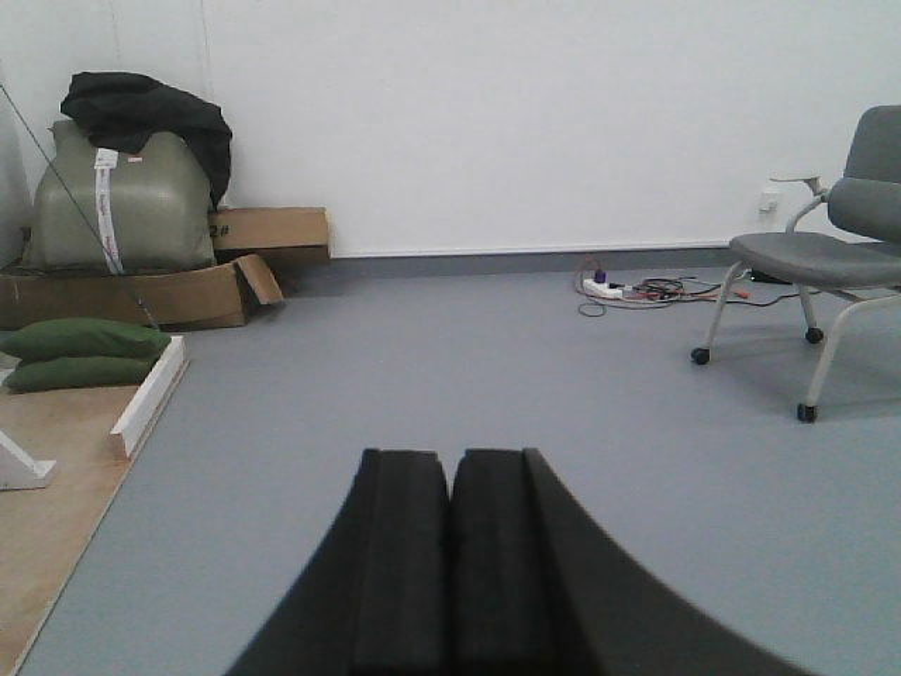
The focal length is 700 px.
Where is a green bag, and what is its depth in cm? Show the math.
Pixel: (76, 337)
Edge pixels: (84, 318), (85, 355)
Apparent span = √((85 − 84)² + (355 − 318)²) = 37 px
Actual span ≈ 11.4 cm
Depth = focal length × actual span ÷ apparent span = 700 × 11.4 ÷ 37 = 215.7 cm
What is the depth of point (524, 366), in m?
2.311
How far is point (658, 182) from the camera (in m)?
3.180
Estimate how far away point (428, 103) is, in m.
2.954
